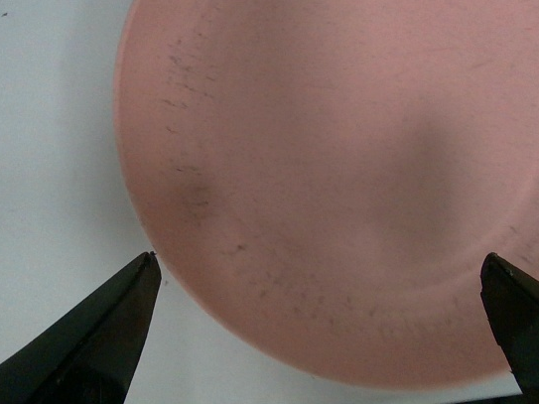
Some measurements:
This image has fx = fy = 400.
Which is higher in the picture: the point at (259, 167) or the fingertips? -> the point at (259, 167)
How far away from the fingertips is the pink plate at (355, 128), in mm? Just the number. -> 89
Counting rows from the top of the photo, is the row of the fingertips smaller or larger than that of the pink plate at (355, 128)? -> larger
